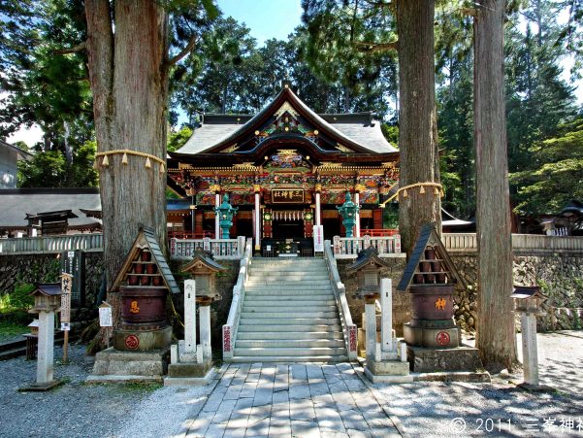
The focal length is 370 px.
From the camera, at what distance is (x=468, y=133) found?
3178 cm

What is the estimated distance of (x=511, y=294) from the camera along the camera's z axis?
6.37 meters

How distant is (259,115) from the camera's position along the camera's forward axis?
15233mm

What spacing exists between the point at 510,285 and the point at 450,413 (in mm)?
3285

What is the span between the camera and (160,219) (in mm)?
8396

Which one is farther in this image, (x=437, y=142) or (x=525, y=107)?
(x=525, y=107)

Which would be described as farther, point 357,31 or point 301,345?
point 357,31

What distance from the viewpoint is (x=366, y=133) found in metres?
19.4

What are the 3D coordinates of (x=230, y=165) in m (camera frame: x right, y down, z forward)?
(-2.44, -2.13, 14.63)

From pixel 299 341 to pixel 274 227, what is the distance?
29.3ft

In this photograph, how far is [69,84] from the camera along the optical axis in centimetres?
886

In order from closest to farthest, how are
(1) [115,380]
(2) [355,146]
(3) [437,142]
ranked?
1. (1) [115,380]
2. (3) [437,142]
3. (2) [355,146]

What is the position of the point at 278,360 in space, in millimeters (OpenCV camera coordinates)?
(-250, 2820, 7268)

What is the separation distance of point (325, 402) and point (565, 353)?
6888 millimetres

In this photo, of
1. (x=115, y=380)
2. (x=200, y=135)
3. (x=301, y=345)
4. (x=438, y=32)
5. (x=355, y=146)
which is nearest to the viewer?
(x=115, y=380)

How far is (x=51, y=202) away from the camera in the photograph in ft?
70.3

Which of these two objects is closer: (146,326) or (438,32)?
(146,326)

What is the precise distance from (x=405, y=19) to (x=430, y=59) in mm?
1208

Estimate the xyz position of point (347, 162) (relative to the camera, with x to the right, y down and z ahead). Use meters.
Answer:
(2.24, -2.23, 14.49)

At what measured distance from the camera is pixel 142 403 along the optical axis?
5176 mm

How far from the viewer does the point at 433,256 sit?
679 cm

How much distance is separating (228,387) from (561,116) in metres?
32.9

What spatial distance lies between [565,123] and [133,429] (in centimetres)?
2861
